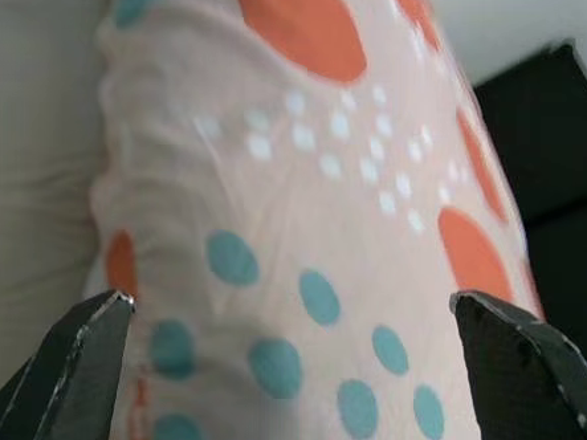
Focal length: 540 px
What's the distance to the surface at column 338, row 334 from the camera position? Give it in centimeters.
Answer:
Roughly 17.1 cm from the viewpoint.
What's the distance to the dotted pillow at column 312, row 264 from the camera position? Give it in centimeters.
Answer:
Roughly 18.0 cm from the viewpoint.
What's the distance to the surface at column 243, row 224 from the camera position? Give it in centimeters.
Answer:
Roughly 17.5 cm from the viewpoint.
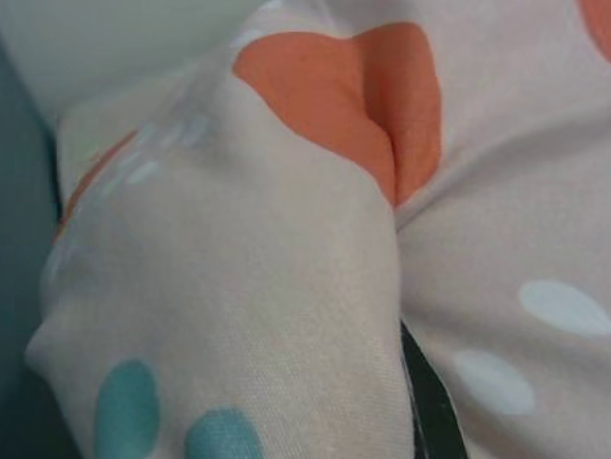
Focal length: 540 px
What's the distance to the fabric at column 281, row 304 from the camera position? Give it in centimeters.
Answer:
Roughly 7.1 cm from the viewpoint.
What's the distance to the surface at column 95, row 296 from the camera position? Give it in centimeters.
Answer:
Roughly 8.5 cm from the viewpoint.
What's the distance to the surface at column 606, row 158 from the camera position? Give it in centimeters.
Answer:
Roughly 10.5 cm from the viewpoint.
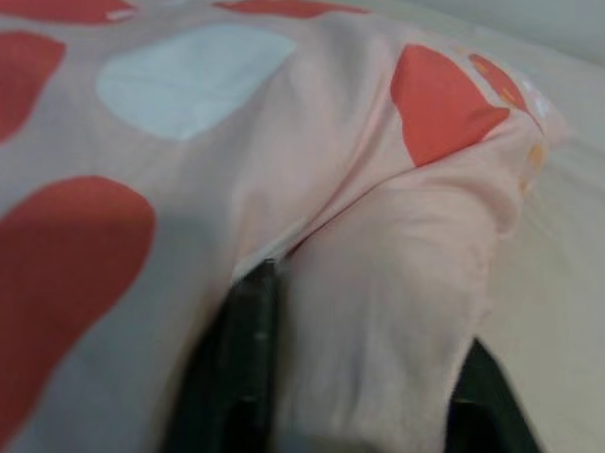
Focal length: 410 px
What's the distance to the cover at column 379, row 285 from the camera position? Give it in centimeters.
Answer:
Roughly 7.5 cm from the viewpoint.
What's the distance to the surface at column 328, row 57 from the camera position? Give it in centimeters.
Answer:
Roughly 11.3 cm from the viewpoint.
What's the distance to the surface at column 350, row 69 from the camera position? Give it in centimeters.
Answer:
Roughly 11.3 cm from the viewpoint.
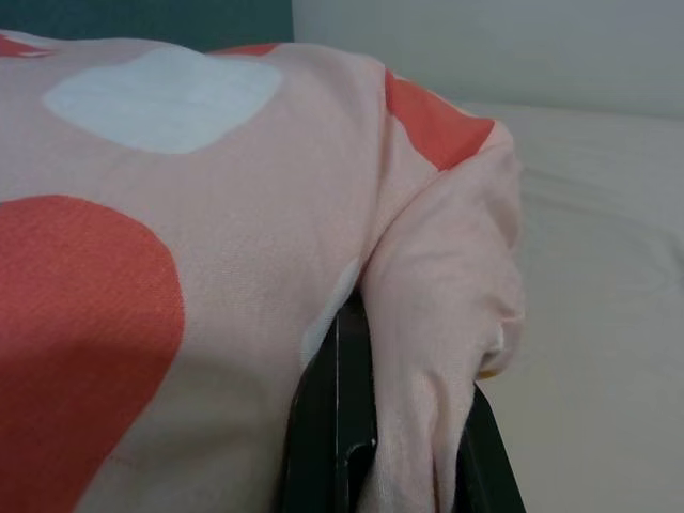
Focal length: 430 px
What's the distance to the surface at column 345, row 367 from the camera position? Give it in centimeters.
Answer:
Roughly 7.3 cm from the viewpoint.
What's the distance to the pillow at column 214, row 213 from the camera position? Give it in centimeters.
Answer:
Roughly 7.8 cm from the viewpoint.
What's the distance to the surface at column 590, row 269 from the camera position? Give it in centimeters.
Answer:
Roughly 54.4 cm from the viewpoint.
